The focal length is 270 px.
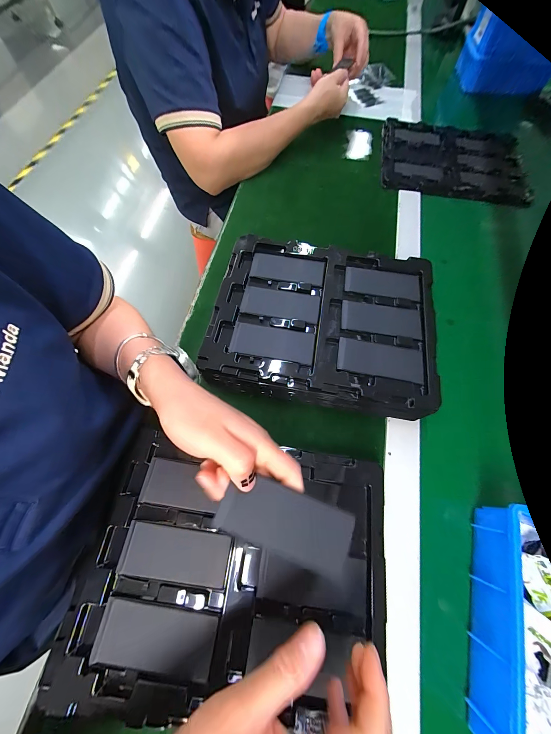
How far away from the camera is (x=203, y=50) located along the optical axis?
0.41 metres

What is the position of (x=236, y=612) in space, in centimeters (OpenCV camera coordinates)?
(-3.5, 21.8, 23.8)

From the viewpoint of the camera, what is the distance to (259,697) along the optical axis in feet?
0.50

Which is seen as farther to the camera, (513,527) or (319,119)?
(319,119)

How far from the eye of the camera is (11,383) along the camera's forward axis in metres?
0.17

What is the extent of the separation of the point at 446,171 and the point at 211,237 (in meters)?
0.60

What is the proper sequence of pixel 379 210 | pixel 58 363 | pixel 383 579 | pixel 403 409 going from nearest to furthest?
pixel 58 363 → pixel 383 579 → pixel 403 409 → pixel 379 210

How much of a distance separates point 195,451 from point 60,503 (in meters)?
0.10

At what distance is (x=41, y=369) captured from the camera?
189 millimetres

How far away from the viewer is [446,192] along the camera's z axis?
49.6 cm

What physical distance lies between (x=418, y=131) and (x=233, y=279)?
0.57 m

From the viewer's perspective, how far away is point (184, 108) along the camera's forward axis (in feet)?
1.41

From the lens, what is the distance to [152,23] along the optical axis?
1.278 feet

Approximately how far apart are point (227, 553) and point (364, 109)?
89.9 cm

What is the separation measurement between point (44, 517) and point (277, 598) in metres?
0.20

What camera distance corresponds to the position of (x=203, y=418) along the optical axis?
0.20m

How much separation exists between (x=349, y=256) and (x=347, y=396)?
7.98 inches

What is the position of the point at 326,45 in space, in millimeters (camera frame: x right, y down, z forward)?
(118, -737, 613)

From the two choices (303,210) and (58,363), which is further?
(303,210)

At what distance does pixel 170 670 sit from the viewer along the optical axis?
0.22m

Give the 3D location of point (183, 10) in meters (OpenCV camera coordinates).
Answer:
(-0.126, -0.489, 0.367)

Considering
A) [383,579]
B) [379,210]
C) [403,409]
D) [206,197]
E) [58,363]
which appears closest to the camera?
[58,363]
